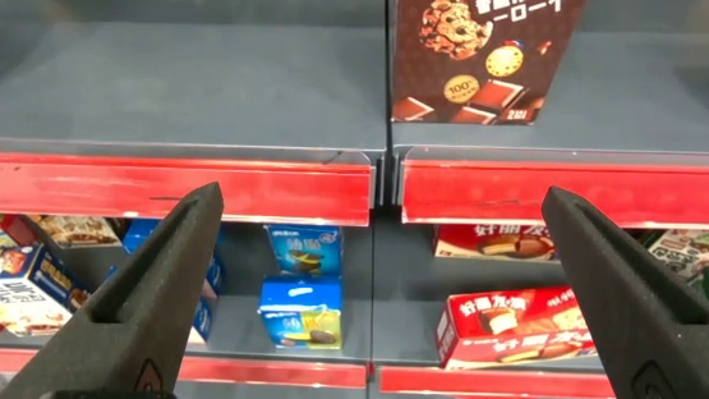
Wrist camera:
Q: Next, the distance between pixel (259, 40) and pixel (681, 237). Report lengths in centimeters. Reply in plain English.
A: Pixel (259, 40) and pixel (681, 237) sit about 60.4 centimeters from each other.
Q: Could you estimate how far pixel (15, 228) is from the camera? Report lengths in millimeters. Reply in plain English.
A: From where the picture was taken, pixel (15, 228) is about 618 millimeters away.
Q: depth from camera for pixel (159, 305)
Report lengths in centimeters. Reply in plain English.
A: In this image, the depth of pixel (159, 305) is roughly 8.3 centimeters.
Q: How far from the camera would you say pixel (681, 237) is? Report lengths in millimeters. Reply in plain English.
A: Pixel (681, 237) lies at roughly 570 millimeters from the camera.
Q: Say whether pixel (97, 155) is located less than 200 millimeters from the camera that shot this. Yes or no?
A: No.
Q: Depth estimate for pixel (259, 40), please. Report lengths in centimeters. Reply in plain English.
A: The z-distance from the camera to pixel (259, 40) is 33.8 centimeters.
